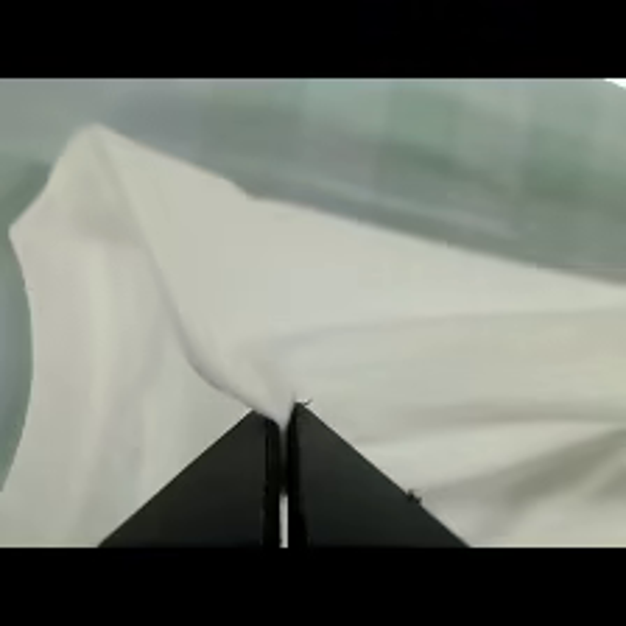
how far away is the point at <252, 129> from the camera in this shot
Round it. about 0.27 metres
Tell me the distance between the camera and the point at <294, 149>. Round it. about 0.28 metres
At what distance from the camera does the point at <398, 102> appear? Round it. about 0.29 metres
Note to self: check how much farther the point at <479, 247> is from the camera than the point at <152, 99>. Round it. about 0.06 metres
